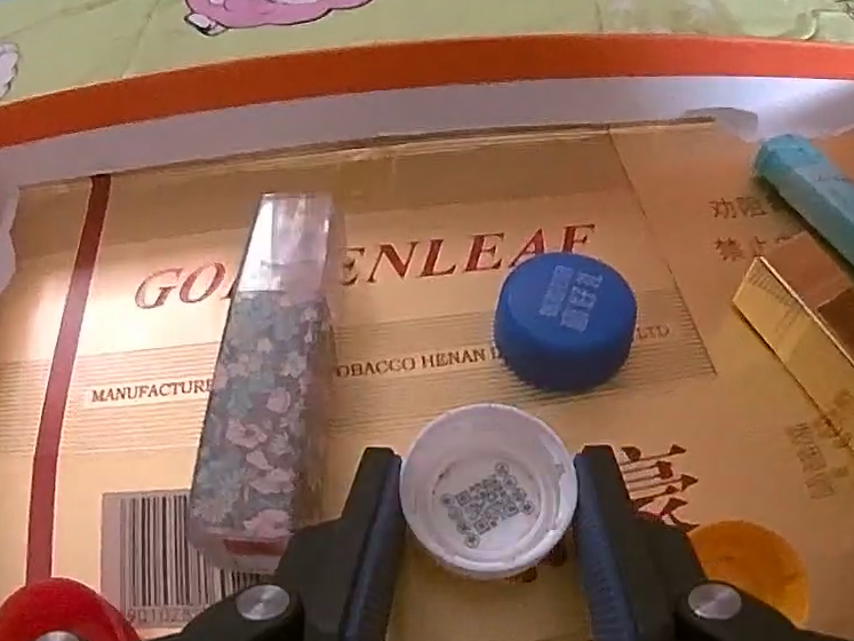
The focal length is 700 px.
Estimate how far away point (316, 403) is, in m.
0.126
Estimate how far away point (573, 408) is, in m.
0.144
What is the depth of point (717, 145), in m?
0.200
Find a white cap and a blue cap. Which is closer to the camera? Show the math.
White cap: at (488, 480), depth ≈ 12.0 cm
Blue cap: at (565, 319), depth ≈ 14.2 cm
Compare the depths: 12.0 < 14.2
Closer: white cap
